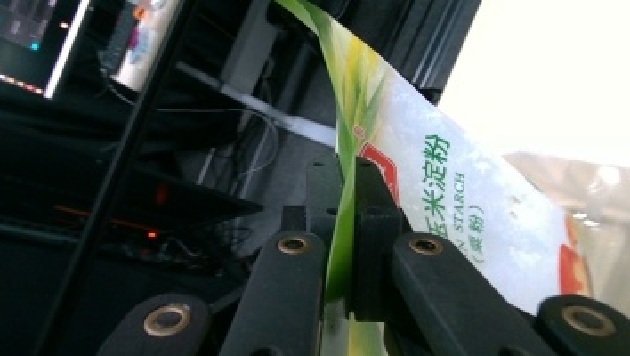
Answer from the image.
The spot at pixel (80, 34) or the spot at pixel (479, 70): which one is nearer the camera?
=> Should be the spot at pixel (479, 70).
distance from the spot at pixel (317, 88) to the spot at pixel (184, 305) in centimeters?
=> That's roughly 157.7 cm.
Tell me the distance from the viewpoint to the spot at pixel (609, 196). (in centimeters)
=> 24.9 cm, roughly.
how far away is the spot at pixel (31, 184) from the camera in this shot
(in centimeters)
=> Approximately 129.8 cm.
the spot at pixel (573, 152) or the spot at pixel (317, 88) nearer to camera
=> I'd say the spot at pixel (573, 152).
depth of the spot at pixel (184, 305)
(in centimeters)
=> Depth: 6.3 cm.
